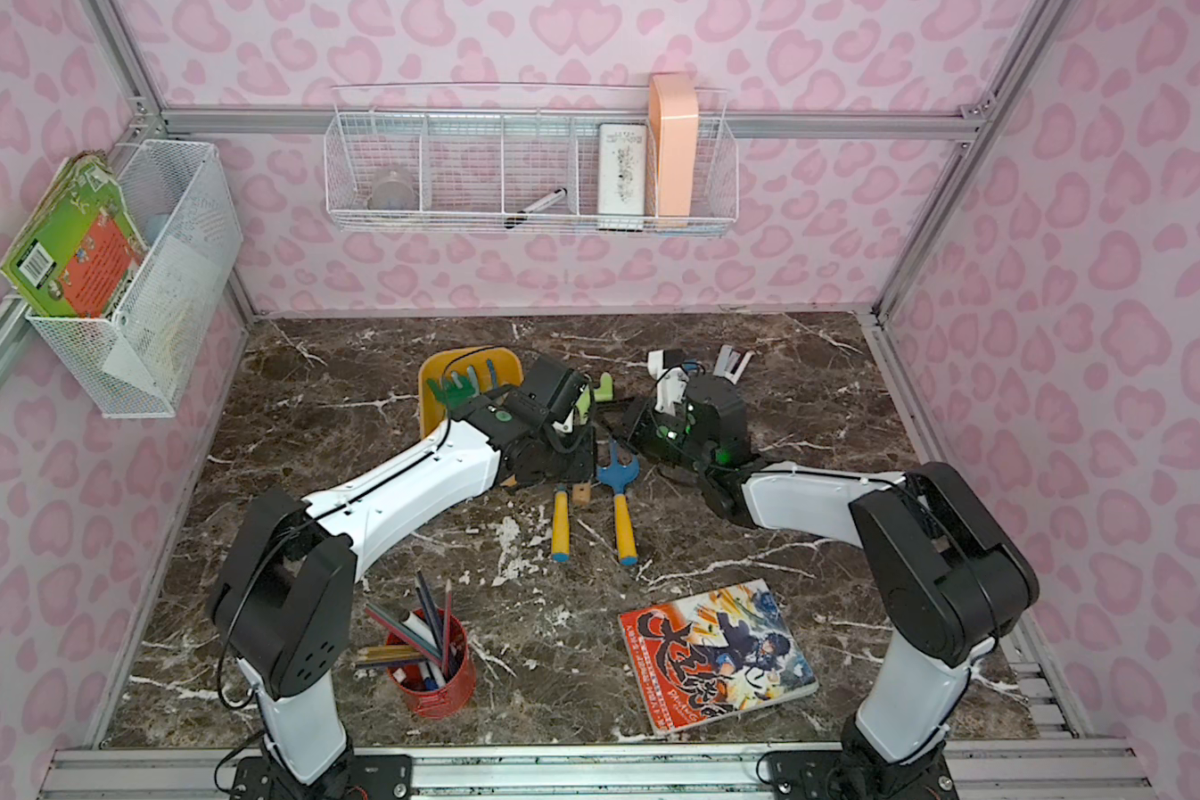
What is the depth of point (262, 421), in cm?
109.2
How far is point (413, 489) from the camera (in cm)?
54.1
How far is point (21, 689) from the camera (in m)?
0.74
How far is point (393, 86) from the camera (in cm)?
95.2
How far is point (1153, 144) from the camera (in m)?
0.74
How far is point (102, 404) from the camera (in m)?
0.80
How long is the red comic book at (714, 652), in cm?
22.0
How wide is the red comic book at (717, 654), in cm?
13.9
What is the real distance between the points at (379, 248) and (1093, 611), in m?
1.14
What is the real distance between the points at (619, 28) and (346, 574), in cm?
78.0
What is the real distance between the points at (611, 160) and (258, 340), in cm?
70.5
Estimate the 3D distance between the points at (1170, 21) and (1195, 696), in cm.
72.2
